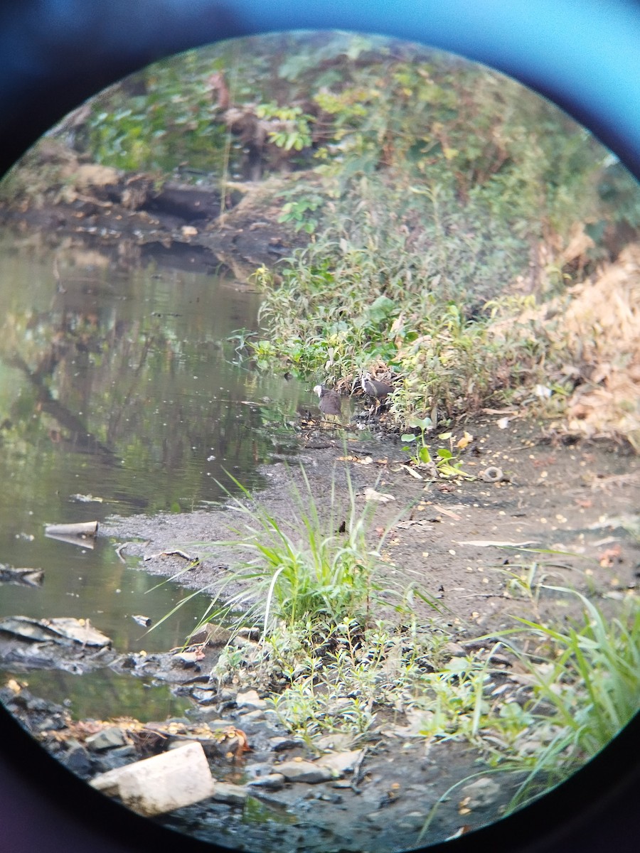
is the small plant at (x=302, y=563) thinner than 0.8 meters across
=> yes
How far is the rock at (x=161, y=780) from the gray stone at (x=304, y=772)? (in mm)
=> 515 millimeters
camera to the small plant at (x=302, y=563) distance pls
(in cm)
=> 387.0 centimeters
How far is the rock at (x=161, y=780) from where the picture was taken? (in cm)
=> 375.0 centimeters
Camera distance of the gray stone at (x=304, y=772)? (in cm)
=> 372.4 centimeters
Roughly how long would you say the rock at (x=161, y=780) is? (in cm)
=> 51.7 centimeters
